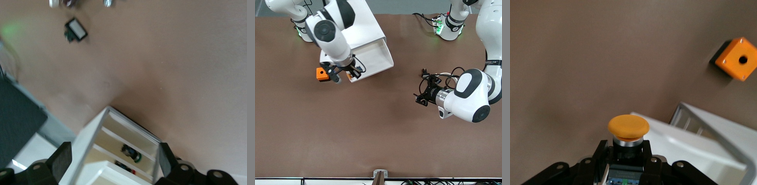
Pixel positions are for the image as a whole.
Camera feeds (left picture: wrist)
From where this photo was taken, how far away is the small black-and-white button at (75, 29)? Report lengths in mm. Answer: Depth: 352 millimetres.
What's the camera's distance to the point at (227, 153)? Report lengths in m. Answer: 0.518 metres or so.
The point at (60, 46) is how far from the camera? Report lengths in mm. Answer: The point at (60, 46) sits about 447 millimetres away.
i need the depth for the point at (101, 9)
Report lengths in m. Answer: Maybe 0.322 metres.
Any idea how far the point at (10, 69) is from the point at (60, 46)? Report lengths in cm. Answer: Somewhere around 37.1 centimetres.
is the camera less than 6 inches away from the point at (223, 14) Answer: No
